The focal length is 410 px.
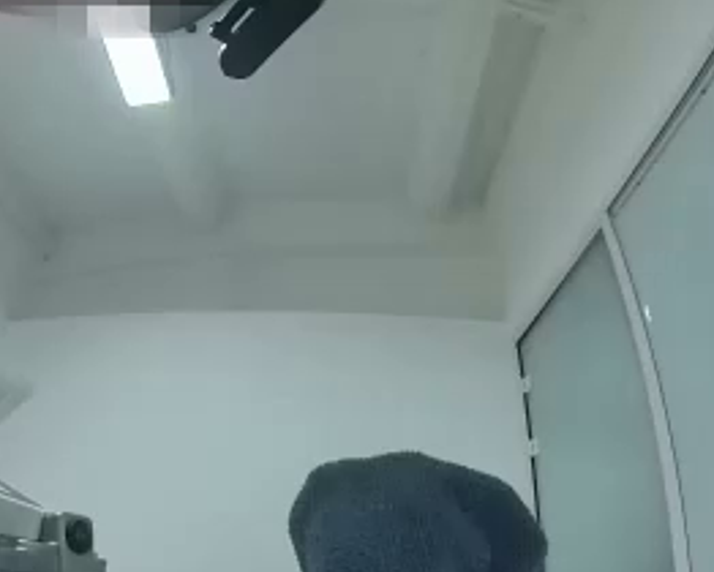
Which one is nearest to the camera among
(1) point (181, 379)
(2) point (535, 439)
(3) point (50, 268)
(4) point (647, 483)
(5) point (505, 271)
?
(4) point (647, 483)

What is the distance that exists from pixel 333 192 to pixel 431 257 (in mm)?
803

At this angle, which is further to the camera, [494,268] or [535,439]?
[494,268]

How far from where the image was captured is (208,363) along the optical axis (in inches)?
81.93

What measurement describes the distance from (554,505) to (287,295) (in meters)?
1.74

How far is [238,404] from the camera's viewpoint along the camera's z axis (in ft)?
6.35

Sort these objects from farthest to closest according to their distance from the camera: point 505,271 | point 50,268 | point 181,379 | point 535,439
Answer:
point 50,268
point 505,271
point 181,379
point 535,439

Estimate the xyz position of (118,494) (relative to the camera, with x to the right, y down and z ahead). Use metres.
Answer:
(-1.182, 0.923, 1.661)

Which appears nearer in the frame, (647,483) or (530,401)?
(647,483)

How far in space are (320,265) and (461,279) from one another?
82.5 cm

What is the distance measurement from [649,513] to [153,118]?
106.85 inches

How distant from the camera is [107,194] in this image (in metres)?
2.64

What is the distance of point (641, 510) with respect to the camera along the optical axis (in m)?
0.94

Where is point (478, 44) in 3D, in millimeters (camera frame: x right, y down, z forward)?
(542, -1172, 1921)

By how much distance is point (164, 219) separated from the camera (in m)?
2.77

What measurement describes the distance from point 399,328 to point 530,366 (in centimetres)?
70.7

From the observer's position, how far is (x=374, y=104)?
7.822 feet

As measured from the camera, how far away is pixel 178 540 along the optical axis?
5.019ft

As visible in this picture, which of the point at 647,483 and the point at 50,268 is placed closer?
the point at 647,483

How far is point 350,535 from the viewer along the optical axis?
8.7cm

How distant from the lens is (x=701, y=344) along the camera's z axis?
866 mm

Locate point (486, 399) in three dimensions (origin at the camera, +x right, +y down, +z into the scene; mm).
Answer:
(647, 540, 1930)

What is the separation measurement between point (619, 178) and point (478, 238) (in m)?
1.31
